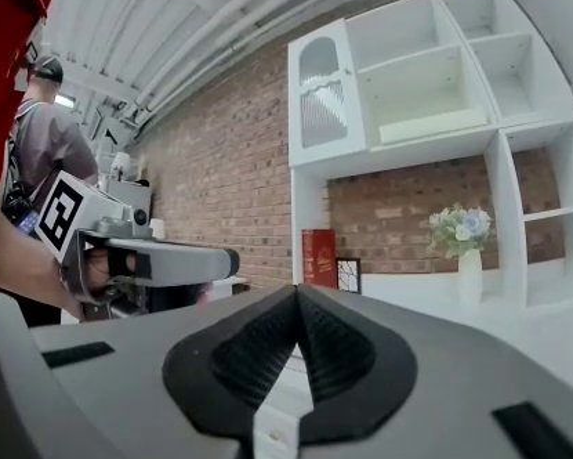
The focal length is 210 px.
Query: Estimate the true distance between pixel (133, 188) and pixel (301, 163). Roughly is fine.
Result: 219cm.
Query: What's the distance from my viewpoint to pixel (274, 133)? Roughly is fine.
Result: 123cm.
Query: For pixel (301, 163) and pixel (133, 188), which is farther from the camera?
Result: Pixel (133, 188).
Query: Could you work out the distance between pixel (111, 105) and pixel (118, 154)? Roughly is fine.
Result: 149cm.
Query: Given pixel (111, 105) and pixel (391, 335), return the one farther from the camera.
Result: Pixel (111, 105).
